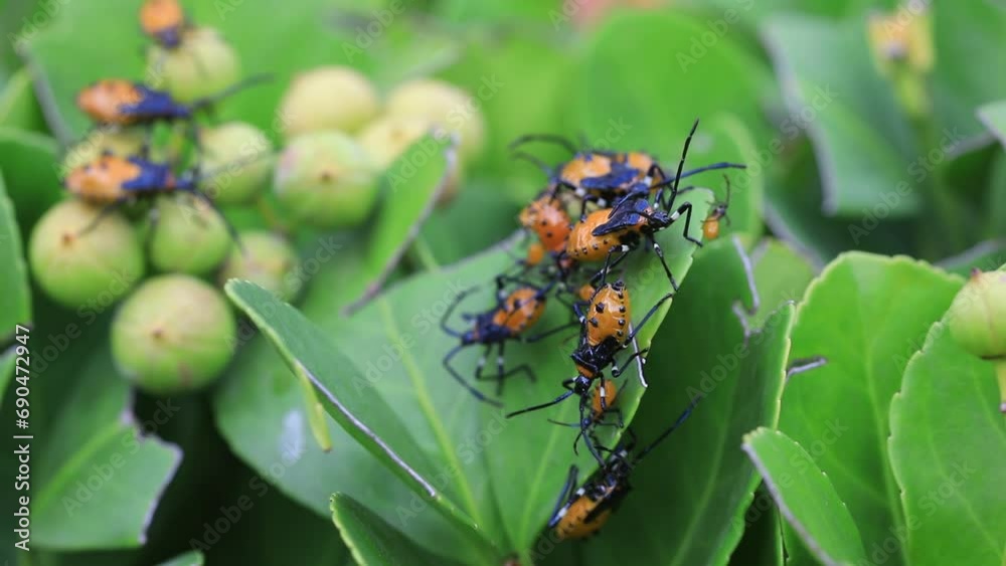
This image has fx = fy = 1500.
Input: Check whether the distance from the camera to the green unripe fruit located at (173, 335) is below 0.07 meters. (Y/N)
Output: N
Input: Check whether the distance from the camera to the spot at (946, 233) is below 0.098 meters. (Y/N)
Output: N
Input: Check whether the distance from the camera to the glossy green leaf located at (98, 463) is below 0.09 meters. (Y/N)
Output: N
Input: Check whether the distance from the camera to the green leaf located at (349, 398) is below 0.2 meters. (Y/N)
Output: Y
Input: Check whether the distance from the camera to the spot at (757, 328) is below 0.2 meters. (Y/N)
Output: Y
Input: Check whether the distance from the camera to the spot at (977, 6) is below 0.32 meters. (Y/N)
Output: Y
